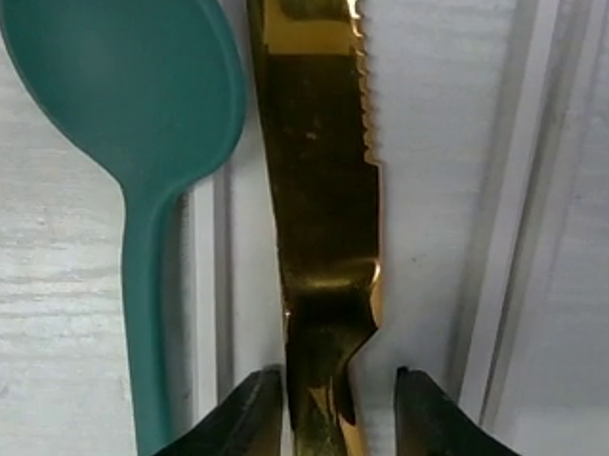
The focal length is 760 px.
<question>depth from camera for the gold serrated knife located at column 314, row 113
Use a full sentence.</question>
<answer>Seen from the camera, the gold serrated knife located at column 314, row 113 lies at a depth of 0.126 m.</answer>
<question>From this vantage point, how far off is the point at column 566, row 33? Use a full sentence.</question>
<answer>Measured from the camera, the point at column 566, row 33 is 0.125 m away.</answer>
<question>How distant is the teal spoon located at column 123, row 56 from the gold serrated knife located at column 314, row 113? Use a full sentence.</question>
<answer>Going straight from the gold serrated knife located at column 314, row 113 to the teal spoon located at column 123, row 56 covers 0.032 m.</answer>
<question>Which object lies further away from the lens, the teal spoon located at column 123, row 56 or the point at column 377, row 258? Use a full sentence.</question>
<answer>For the teal spoon located at column 123, row 56 versus the point at column 377, row 258, the deeper object is the point at column 377, row 258.</answer>
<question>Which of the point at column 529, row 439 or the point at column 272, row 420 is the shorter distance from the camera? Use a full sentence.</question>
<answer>Of the point at column 529, row 439 and the point at column 272, row 420, the one in front from the camera's view is the point at column 272, row 420.</answer>
